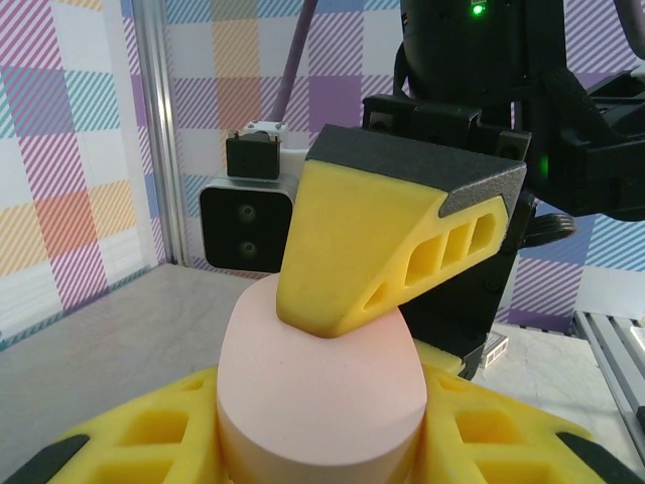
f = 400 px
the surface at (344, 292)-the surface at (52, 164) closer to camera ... the surface at (344, 292)
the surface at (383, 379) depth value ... 3 inches
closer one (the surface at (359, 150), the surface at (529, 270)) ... the surface at (359, 150)
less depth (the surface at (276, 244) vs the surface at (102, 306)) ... the surface at (276, 244)
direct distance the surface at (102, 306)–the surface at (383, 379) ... 26 inches
